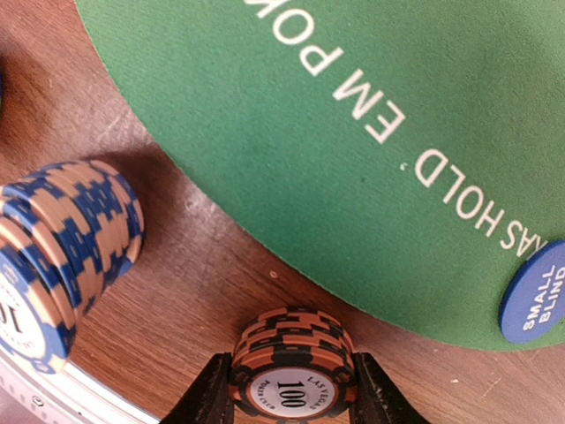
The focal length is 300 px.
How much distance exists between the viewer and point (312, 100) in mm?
73

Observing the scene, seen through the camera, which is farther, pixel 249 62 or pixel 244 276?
pixel 244 276

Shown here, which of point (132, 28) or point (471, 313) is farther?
point (471, 313)

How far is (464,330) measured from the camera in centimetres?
9.6

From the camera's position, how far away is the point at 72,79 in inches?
2.88

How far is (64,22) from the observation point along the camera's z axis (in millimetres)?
67

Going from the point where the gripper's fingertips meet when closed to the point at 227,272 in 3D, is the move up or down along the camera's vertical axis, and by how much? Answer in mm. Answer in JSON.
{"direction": "up", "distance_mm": 35}

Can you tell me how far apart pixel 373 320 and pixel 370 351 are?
0.016 metres

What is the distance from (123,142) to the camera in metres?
0.080

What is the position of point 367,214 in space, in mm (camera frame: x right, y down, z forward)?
(23, 1, 82)

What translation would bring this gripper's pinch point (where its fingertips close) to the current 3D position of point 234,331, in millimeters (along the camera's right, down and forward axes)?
(-20, -11, 8)

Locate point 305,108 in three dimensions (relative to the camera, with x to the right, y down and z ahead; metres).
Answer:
(0.005, -0.026, 0.074)

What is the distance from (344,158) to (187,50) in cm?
5.2

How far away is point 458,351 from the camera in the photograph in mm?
103

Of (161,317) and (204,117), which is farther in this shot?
(161,317)

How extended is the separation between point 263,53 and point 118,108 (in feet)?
0.151

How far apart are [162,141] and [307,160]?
0.041 m

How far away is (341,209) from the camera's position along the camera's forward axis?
0.270 ft

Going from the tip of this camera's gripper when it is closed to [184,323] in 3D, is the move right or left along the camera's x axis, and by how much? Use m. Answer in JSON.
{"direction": "left", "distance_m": 0.039}

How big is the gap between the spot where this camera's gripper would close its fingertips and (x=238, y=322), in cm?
2.5

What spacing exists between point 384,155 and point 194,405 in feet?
0.266

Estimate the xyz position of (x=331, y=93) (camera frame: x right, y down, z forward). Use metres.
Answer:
(0.011, -0.030, 0.072)

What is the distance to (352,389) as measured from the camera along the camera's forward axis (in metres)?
0.076

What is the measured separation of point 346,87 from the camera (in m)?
0.072

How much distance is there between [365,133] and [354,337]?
0.071 meters
